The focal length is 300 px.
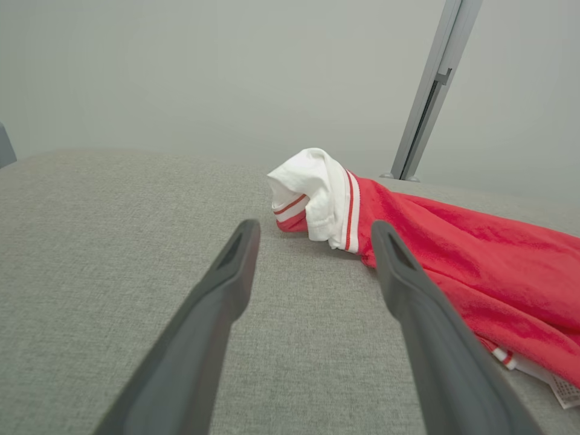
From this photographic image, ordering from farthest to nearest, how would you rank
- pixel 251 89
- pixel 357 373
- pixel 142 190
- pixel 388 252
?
1. pixel 251 89
2. pixel 142 190
3. pixel 357 373
4. pixel 388 252

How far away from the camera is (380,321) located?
0.694 feet

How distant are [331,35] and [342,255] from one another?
49.6 centimetres

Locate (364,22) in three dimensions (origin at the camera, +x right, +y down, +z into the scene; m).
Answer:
(0.142, -0.379, 0.543)

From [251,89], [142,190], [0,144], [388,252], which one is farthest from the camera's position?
[0,144]

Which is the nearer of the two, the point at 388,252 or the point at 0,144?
the point at 388,252

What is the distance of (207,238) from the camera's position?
0.885ft

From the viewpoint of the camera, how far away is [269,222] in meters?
0.293

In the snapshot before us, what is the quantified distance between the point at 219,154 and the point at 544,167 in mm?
820

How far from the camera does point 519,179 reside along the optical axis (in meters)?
0.696

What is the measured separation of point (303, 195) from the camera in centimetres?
23.9

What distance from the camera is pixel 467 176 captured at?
27.81 inches

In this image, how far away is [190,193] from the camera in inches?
12.95

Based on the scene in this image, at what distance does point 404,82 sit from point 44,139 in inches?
33.48

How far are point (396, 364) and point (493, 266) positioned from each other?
0.108 metres

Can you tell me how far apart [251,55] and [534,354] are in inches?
25.31

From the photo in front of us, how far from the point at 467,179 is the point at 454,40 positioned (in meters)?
0.336

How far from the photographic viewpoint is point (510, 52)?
0.539 metres

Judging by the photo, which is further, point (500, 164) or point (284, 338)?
point (500, 164)

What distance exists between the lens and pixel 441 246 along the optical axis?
9.14 inches

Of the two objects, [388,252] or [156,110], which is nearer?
[388,252]

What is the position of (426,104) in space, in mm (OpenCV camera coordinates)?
(306, -255, 625)

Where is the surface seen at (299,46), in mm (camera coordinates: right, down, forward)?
(19, -343, 580)
